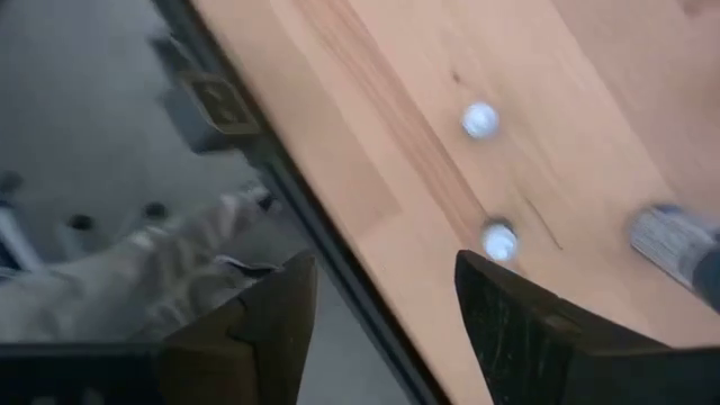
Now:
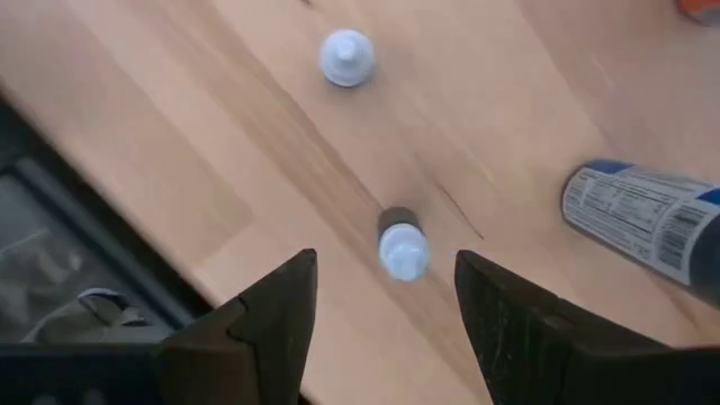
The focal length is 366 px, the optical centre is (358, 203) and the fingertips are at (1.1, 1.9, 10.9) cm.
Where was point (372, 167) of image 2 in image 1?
[486, 189]
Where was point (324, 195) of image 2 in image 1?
[450, 203]
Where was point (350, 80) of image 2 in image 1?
[481, 136]
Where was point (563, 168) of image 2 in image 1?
[633, 206]
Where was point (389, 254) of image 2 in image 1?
[491, 250]
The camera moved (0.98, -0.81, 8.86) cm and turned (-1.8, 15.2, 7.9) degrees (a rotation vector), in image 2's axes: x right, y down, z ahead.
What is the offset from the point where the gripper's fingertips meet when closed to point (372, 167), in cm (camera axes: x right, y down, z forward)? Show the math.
Same point in image 1: (486, 189)
Lens distortion: small
Corrected for the turn = (486, 189) rotated by (1.8, -15.2, -7.9) degrees = (381, 168)
Disparity in x = 381 - 372 = 9 px, too small to triangulate
Depth: about 15.7 cm
Right of the camera = (x - centre x) * depth / focal length = (372 - 358) * 15.7 / 366 = 0.6 cm
Down from the camera = (y - centre y) * depth / focal length = (167 - 203) * 15.7 / 366 = -1.5 cm
From the fingertips = (right, down, depth) - fingertips = (0.6, -1.5, 15.7) - (1.1, 1.9, 10.9) = (-0.5, -3.4, 4.8) cm
Between the fingers? no
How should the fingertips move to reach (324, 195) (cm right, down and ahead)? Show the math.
Same point in image 1: (450, 203)
Lens distortion: small
Corrected for the turn = (450, 203) rotated by (1.8, -15.2, -7.9) degrees = (350, 186)
Disparity in x = 350 - 324 = 26 px
Pixels from centre = 350 - 358 = -8 px
Depth = (focal length * move right - pixels from centre * move ahead) / disparity = (366 * 0.98 - (-8) * 8.86) / 26 = (358.68 - (-70.88)) / 26 = 429.56 / 26 = 16.5 cm
Right of the camera = (x - centre x) * depth / focal length = (324 - 358) * 16.5 / 366 = -1.5 cm
Down from the camera = (y - centre y) * depth / focal length = (195 - 203) * 16.5 / 366 = -0.4 cm
From the fingertips = (right, down, depth) - fingertips = (-1.5, -0.4, 16.5) - (1.1, 1.9, 10.9) = (-2.6, -2.3, 5.6) cm
Between the fingers? no
